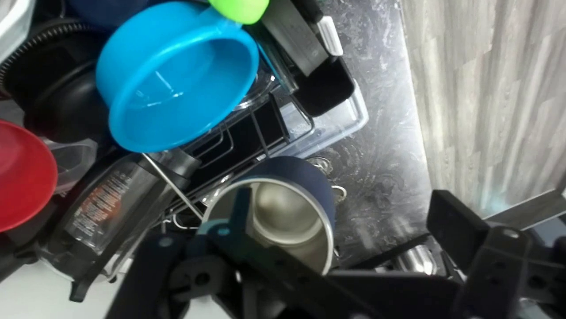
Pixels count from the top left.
### i need the depth for the point at (361, 151)
(in metres)
0.74 m

### camera to the cup seen at (304, 173) distance pls
(in metres)
0.25 m

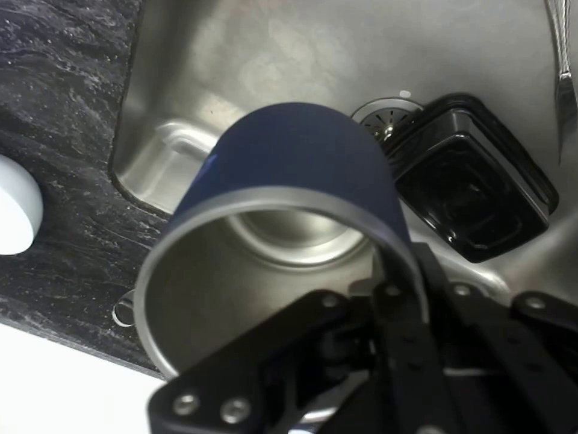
### i need the depth for the blue cup seen at (301, 151)
(in metres)
0.14 m

### camera to the metal utensil seen at (563, 79) distance pls
(in metres)
0.43 m

